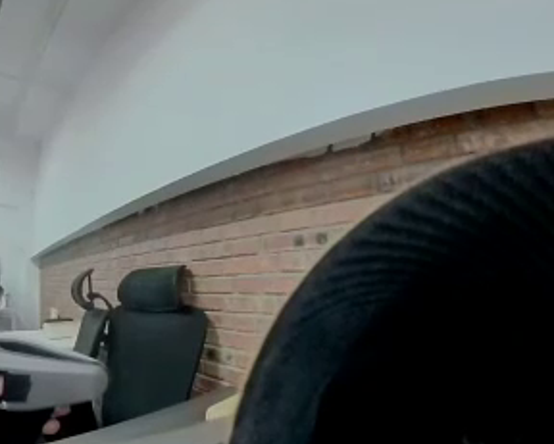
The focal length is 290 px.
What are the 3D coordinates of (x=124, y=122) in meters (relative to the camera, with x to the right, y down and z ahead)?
(-0.749, -0.494, 1.355)

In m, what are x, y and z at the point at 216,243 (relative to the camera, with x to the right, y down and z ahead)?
(-0.208, 0.070, 0.995)

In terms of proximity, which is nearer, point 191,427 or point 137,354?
point 191,427

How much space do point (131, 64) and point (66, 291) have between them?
1.979 m

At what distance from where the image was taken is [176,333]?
928 millimetres

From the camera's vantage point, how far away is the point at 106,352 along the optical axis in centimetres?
105.6

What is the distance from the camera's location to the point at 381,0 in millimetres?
561

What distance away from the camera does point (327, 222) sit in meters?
0.729

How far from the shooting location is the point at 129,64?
147.5cm

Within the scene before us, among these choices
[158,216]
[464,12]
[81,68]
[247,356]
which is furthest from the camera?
[81,68]

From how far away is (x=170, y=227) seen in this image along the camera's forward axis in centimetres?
120.6

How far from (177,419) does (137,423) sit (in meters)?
0.101

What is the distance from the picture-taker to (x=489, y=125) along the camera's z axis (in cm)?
50.9

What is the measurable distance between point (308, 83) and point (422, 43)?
0.865 ft

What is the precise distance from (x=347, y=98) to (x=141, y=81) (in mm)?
1143

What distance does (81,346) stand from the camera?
1076 millimetres

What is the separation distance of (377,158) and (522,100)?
339 millimetres

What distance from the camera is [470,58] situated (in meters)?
0.426

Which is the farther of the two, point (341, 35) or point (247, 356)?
point (247, 356)

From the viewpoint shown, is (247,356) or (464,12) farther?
(247,356)

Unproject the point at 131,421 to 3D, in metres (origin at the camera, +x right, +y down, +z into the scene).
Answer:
(-0.378, 0.477, 0.594)

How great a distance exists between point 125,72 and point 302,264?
1.503 meters

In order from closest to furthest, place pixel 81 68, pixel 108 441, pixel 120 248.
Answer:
pixel 108 441 < pixel 120 248 < pixel 81 68
